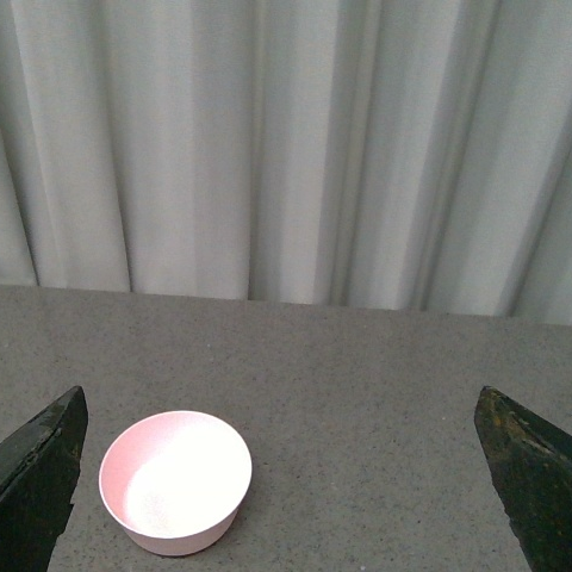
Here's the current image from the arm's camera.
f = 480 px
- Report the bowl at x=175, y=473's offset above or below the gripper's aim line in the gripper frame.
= 29.2 cm down
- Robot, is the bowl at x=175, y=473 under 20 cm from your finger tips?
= no
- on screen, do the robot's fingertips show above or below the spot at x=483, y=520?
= above
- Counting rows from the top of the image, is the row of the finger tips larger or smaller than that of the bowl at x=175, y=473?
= smaller
